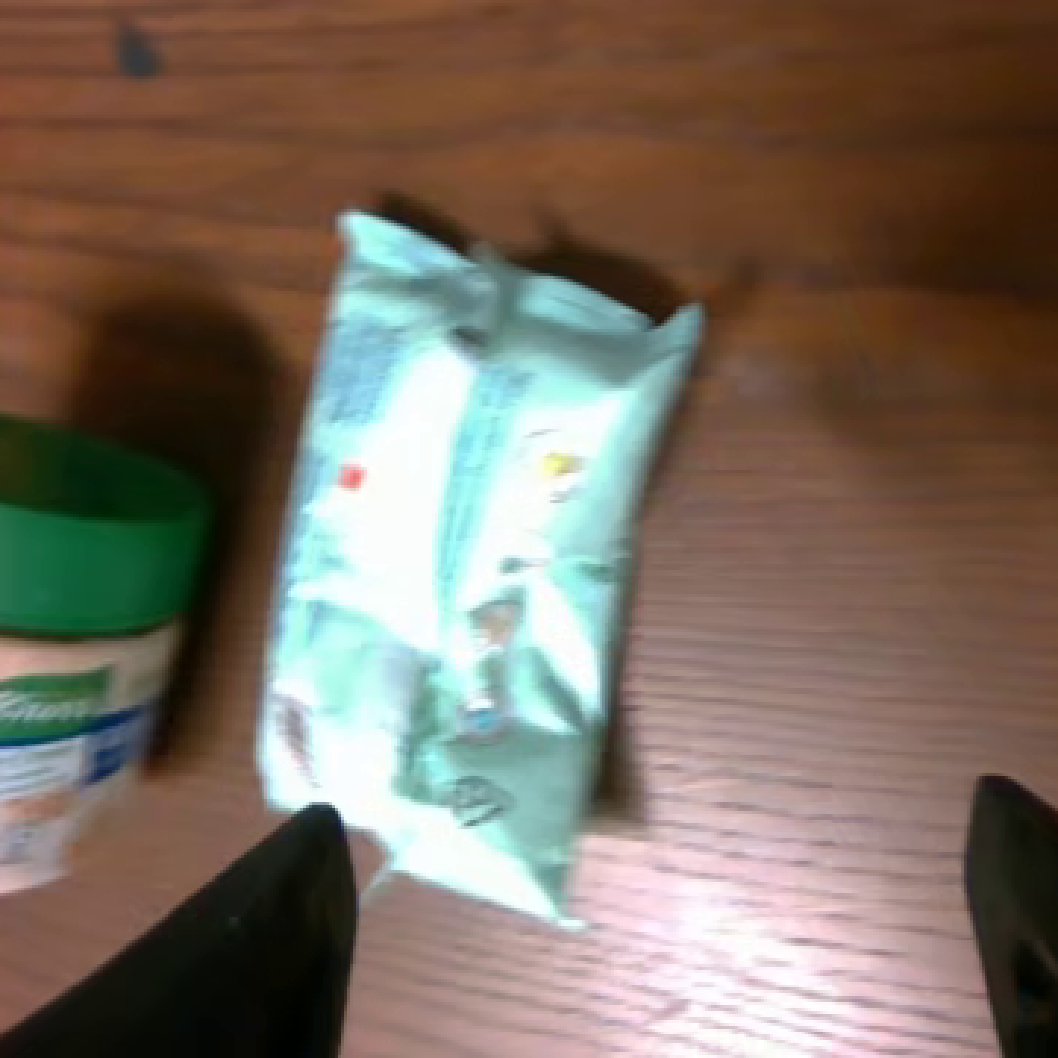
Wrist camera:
To grasp the mint wipes pack, what opening width is needed?
A. 6.8 centimetres
B. 3.1 centimetres
A
Actual length of the mint wipes pack, please.
A. 11.6 centimetres
B. 18.6 centimetres
A
what is distance of the mint wipes pack to the camera
A. 17.0 centimetres
B. 8.8 centimetres
C. 4.6 centimetres
A
